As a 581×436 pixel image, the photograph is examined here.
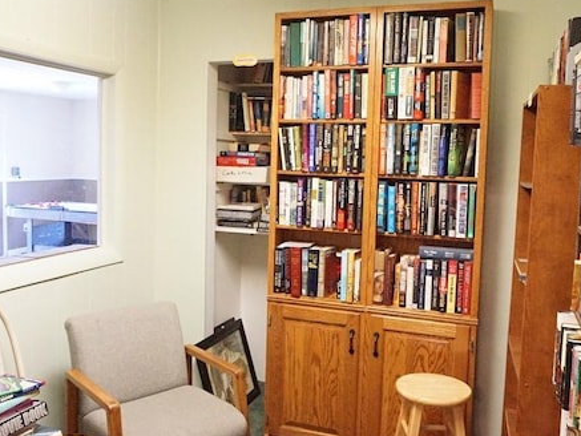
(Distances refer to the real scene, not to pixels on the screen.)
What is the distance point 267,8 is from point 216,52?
373 millimetres

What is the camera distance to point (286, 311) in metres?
2.73

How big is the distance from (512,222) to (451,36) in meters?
0.92

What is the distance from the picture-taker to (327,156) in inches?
104

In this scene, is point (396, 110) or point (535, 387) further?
point (396, 110)

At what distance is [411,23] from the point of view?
8.02 ft

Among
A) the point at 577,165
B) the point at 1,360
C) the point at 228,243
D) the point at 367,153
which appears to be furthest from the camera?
the point at 228,243

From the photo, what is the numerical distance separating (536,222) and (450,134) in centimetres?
76

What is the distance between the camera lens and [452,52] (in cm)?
244

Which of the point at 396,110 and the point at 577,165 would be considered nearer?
the point at 577,165

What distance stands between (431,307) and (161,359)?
4.18 feet

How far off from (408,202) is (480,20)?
0.86m

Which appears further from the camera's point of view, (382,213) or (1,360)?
(382,213)

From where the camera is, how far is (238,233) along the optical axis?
3.32m

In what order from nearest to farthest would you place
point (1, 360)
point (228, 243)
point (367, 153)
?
point (1, 360)
point (367, 153)
point (228, 243)

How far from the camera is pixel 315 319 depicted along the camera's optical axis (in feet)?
8.81

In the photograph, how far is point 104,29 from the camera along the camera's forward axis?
2.67 meters

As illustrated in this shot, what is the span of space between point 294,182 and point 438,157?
0.71 metres

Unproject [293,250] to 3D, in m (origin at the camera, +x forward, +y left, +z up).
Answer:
(2.73, -0.01, -0.16)

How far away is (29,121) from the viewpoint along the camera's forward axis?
2.53 m

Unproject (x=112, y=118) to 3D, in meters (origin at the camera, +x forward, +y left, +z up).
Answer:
(2.81, 0.93, 0.52)

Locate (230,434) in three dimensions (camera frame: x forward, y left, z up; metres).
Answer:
(2.20, 0.24, -0.86)

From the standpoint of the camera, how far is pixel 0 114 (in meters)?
2.39
